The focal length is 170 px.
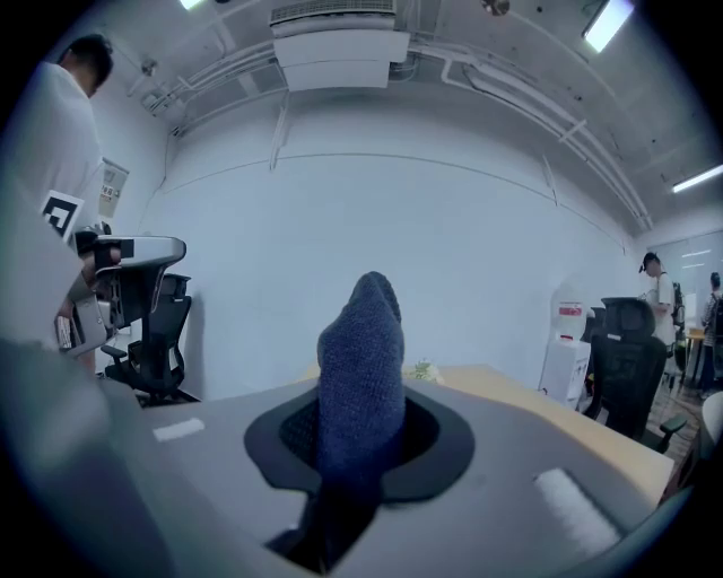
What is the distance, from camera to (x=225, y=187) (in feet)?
3.555

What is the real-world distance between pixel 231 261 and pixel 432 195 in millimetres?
1493

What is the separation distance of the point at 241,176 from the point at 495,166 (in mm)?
2159

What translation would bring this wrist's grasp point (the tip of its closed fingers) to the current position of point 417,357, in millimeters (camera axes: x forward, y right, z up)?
(876, 341, -373)

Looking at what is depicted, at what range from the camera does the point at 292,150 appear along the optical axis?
3.572ft

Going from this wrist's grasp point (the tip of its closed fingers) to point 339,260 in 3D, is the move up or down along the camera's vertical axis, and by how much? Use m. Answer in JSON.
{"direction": "up", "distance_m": 0.224}

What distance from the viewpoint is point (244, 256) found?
1040mm

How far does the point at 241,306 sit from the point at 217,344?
378 millimetres

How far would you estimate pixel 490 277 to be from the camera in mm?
1013

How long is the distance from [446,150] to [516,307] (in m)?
1.338

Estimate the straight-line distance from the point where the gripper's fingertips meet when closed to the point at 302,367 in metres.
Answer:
1.053

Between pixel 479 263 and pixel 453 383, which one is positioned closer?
pixel 453 383

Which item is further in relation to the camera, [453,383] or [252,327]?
[252,327]

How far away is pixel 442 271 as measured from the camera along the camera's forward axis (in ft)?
3.343

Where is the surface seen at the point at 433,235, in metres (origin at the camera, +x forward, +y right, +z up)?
(1.034, 0.455, 0.342)

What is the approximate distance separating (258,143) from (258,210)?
743 mm

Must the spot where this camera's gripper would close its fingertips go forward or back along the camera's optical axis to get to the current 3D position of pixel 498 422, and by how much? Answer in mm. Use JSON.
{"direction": "back", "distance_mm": 50}

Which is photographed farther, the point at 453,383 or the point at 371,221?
the point at 371,221

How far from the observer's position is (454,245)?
1029 millimetres

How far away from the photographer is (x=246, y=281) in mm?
1028

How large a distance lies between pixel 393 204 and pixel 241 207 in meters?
1.132

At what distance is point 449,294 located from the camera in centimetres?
100.9

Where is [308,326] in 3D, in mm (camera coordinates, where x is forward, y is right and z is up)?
(1004, -331, -237)

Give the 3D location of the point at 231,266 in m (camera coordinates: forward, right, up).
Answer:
(1.036, -0.941, 0.151)

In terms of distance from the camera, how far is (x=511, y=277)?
3.318 ft
